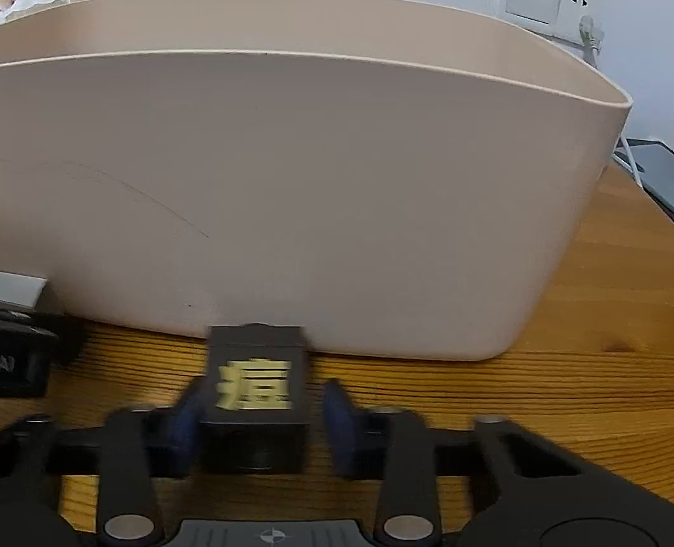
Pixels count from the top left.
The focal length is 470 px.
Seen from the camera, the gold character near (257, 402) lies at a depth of 12.0 centimeters.
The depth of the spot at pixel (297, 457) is 12.6 centimeters.
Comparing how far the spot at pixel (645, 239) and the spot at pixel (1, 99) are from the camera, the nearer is the spot at pixel (1, 99).
